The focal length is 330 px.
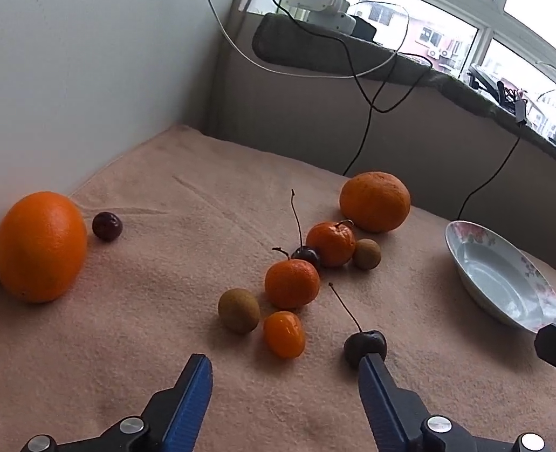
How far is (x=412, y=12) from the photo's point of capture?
102.4 cm

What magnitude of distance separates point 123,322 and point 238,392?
3.13 inches

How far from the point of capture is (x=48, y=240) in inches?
6.14

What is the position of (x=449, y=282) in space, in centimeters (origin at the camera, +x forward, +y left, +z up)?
(30.1, -17.4, -5.2)

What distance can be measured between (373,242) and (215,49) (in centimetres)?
41.4

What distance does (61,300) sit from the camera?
173mm

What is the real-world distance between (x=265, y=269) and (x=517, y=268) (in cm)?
32.7

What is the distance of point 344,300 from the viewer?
0.24 meters

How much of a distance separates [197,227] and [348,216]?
15.2 cm

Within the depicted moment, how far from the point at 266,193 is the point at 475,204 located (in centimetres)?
43.4

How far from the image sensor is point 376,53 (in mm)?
469

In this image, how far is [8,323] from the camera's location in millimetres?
143

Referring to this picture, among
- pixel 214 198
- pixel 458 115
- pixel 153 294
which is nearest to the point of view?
pixel 153 294

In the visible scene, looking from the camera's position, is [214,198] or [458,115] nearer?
[214,198]

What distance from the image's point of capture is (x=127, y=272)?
8.20 inches

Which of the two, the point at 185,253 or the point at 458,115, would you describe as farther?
the point at 458,115

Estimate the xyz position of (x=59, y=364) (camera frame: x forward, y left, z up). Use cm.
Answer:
(13.8, 11.8, -6.9)

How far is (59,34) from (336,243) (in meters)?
0.27

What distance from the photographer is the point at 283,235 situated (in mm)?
290

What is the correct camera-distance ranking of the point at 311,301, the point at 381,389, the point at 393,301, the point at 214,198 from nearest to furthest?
the point at 381,389 < the point at 311,301 < the point at 393,301 < the point at 214,198

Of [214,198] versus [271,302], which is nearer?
[271,302]

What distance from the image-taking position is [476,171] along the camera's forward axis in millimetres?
522

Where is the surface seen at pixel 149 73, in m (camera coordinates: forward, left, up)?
(0.319, 0.139, 0.172)
